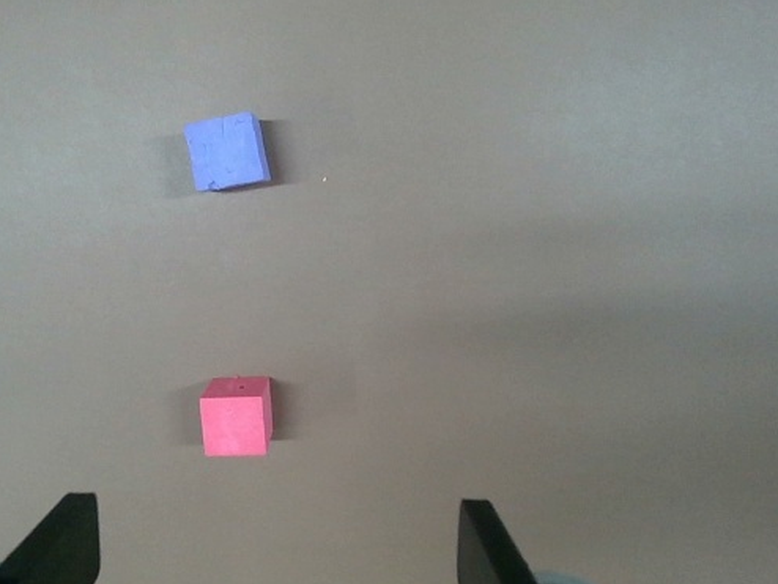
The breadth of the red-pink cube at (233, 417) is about 6.7 cm.
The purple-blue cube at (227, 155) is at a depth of 53.2 cm.
